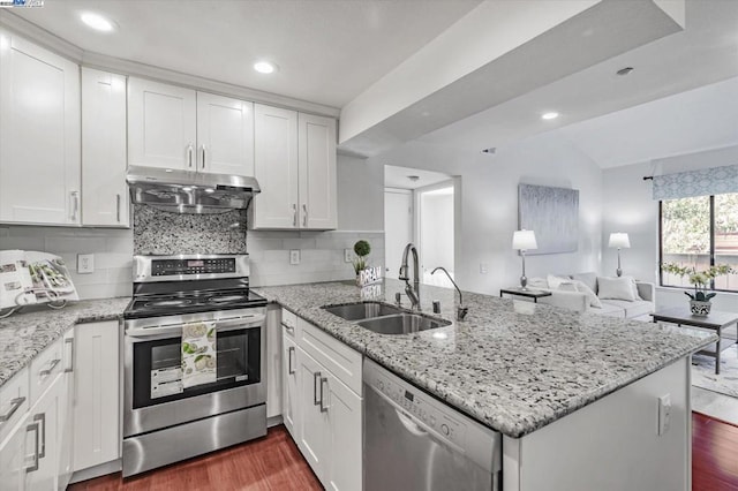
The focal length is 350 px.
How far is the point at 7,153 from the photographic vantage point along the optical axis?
1755 mm

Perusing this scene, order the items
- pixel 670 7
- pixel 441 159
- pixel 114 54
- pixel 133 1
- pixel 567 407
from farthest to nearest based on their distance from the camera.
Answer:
1. pixel 441 159
2. pixel 114 54
3. pixel 133 1
4. pixel 670 7
5. pixel 567 407

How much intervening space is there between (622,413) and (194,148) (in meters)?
2.63

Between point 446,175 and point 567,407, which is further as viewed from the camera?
point 446,175

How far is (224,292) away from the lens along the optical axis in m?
2.54

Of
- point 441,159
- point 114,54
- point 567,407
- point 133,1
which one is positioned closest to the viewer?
point 567,407

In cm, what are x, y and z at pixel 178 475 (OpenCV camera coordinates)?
(-106, 128, 197)

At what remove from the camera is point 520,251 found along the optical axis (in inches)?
192

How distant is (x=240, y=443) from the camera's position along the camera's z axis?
2.22 meters

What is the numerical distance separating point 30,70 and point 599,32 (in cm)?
270

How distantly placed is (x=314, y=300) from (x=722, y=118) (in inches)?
222

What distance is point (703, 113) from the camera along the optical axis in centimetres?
448

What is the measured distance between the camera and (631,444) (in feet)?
3.54

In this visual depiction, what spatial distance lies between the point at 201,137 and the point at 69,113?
693 mm

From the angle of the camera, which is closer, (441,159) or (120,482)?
(120,482)

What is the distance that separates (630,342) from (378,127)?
1.96 m

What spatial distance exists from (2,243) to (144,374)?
1145 millimetres

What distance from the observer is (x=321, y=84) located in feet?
8.23

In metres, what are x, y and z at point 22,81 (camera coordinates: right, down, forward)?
(-1.77, -0.84, 1.80)

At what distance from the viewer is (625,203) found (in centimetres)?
587

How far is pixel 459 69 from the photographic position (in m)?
1.78

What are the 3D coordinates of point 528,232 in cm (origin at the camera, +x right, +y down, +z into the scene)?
(202, -17, 447)

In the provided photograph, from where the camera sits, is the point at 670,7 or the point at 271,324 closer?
the point at 670,7
